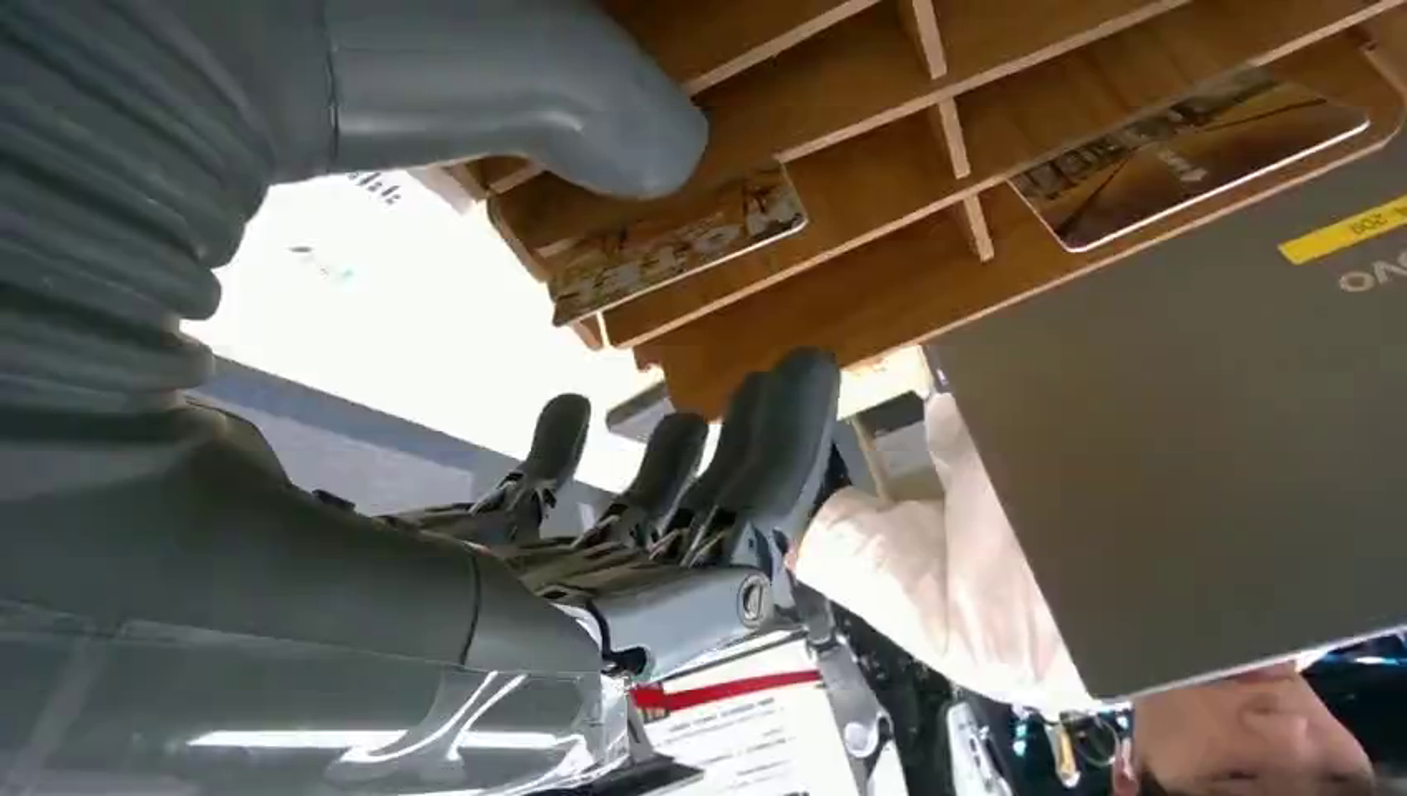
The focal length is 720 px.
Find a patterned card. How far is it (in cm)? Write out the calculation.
Pixel: (672, 247)
Edges: (549, 292), (797, 192)
Size in pixels = sqrt((797 - 549)**2 + (292 - 192)**2) = 267 px
Real size ~ 5.9 cm
Depth = focal length * real size / size in pixels = 720 * 5.9 / 267 = 15.9 cm
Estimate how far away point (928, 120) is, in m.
0.177
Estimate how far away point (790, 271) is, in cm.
18.1
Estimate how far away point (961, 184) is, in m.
0.171
